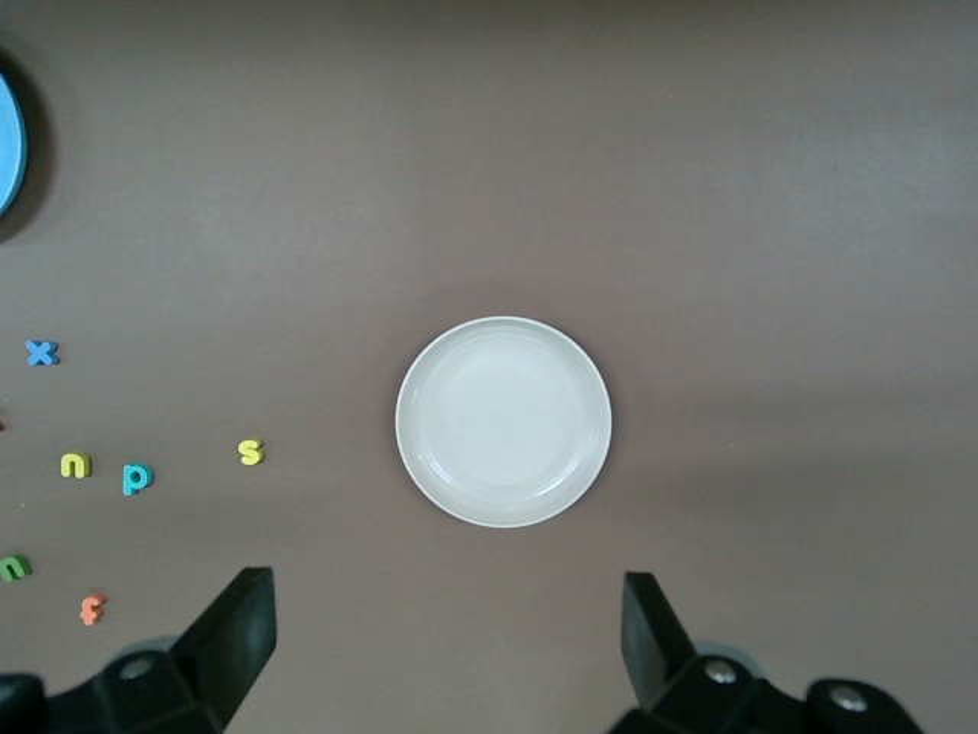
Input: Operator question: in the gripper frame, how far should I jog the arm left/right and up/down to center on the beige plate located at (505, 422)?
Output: Right by 2.6 cm / down by 3.7 cm
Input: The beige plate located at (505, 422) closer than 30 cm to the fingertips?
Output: No
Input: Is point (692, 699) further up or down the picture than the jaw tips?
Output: Down
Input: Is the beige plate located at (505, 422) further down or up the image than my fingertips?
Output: Up
